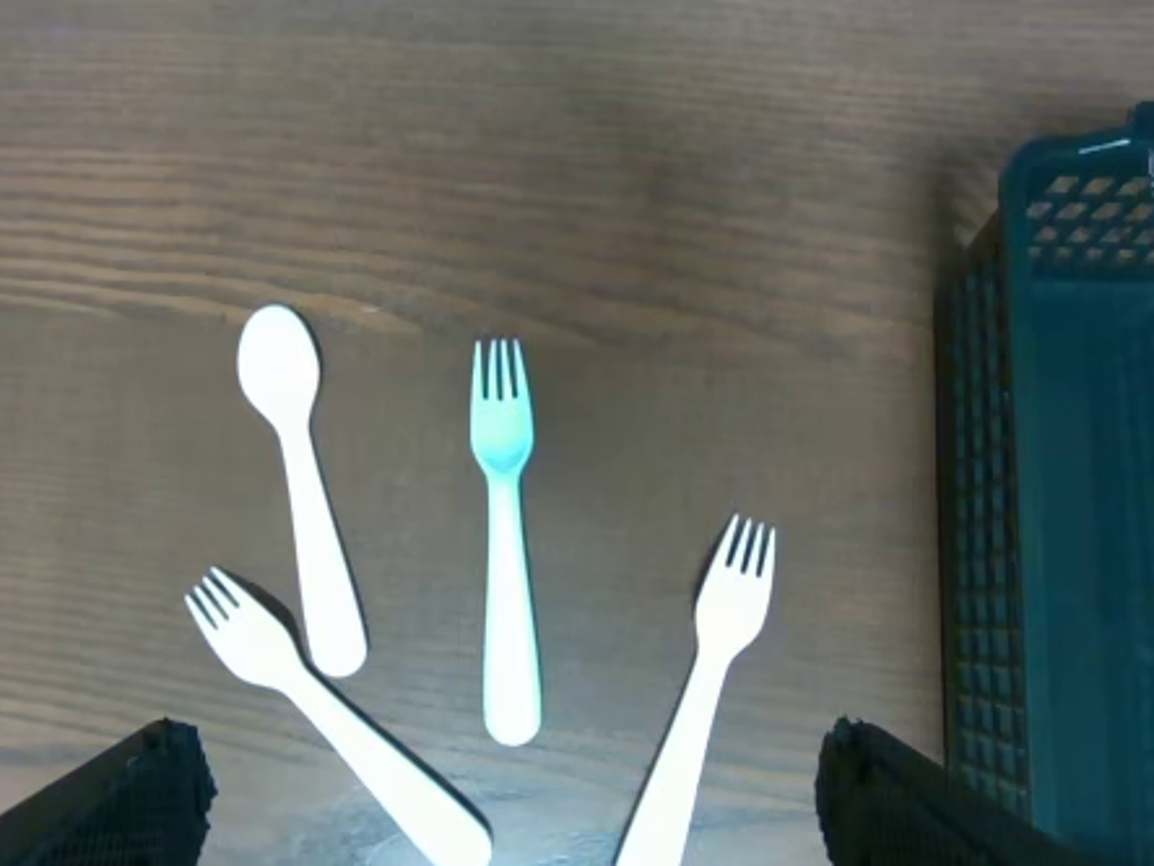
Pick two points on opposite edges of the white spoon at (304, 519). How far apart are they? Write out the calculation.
Real size ~ 15.8 cm
Endpoints: (268, 308), (331, 675)
Size in the image = sqrt((331 - 268)**2 + (675 - 308)**2) = 372 px
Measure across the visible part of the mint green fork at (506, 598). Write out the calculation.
Real size ~ 16.4 cm
Endpoints: (498, 339), (511, 744)
Size in the image = sqrt((511 - 498)**2 + (744 - 339)**2) = 405 px
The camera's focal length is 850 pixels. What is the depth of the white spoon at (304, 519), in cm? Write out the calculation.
Distance from the camera = focal length * real size / size in the image = 850 * 15.8 / 372 = 36.1 cm
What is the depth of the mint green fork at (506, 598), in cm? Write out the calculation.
Distance from the camera = focal length * real size / size in the image = 850 * 16.4 / 405 = 34.4 cm
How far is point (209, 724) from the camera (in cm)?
33.9
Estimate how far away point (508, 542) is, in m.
0.34
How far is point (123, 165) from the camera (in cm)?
38.5
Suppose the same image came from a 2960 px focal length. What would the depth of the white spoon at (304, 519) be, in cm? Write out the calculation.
Distance from the camera = focal length * real size / size in the image = 2960 * 15.8 / 372 = 125.7 cm
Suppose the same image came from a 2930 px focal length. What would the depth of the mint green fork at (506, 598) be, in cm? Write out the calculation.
Distance from the camera = focal length * real size / size in the image = 2930 * 16.4 / 405 = 118.6 cm
